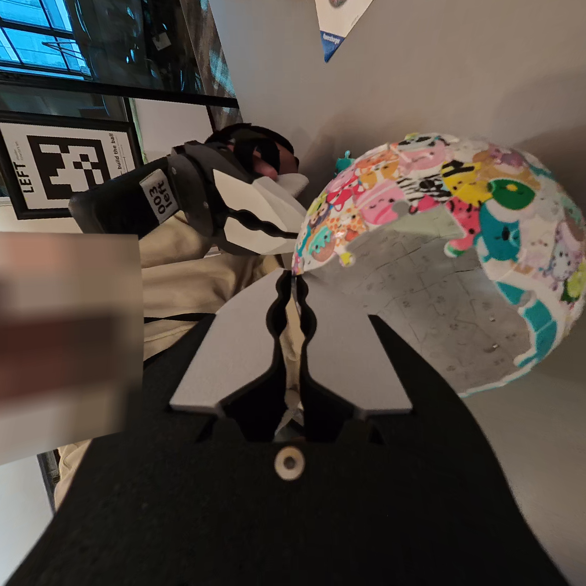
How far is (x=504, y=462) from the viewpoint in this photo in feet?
0.610

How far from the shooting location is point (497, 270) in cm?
7.7

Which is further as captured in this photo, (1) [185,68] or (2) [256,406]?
(1) [185,68]

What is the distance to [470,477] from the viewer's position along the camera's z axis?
0.051 meters

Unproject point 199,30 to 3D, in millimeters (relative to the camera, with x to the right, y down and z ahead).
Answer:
(-877, -2473, 2312)

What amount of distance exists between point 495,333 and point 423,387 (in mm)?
42

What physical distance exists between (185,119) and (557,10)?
10.034 ft

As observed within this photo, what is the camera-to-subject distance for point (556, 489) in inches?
6.34

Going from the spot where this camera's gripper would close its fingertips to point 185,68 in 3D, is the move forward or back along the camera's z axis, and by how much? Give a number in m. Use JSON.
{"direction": "forward", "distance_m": 2.729}

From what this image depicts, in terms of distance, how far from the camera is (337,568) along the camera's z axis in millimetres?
37

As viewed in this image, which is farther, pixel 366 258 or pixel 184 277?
pixel 184 277

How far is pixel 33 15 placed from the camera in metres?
2.910

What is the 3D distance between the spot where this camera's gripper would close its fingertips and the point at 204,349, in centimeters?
7.6

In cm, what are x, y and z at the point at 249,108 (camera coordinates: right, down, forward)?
(-7.0, -30.0, 39.9)

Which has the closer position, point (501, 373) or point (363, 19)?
point (501, 373)

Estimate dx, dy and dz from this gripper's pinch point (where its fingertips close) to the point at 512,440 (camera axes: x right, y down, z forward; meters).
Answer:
(0.158, 0.116, 0.034)

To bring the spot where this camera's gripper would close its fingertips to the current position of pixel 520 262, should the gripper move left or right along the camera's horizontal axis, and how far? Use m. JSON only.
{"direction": "right", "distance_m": 0.071}

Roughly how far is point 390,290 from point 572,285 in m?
0.056

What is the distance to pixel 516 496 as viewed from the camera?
7.24 inches

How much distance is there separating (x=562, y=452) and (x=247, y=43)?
558 millimetres

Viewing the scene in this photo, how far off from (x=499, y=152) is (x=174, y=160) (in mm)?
218

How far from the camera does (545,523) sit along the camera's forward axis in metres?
0.171

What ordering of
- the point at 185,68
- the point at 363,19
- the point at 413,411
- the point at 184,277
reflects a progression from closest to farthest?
the point at 413,411 < the point at 363,19 < the point at 184,277 < the point at 185,68

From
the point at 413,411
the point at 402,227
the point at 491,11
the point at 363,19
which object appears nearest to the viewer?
the point at 413,411

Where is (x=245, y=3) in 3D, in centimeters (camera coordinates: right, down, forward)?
(-6.5, -39.9, 33.8)

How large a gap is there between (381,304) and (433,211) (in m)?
0.040

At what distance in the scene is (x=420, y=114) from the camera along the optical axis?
178mm
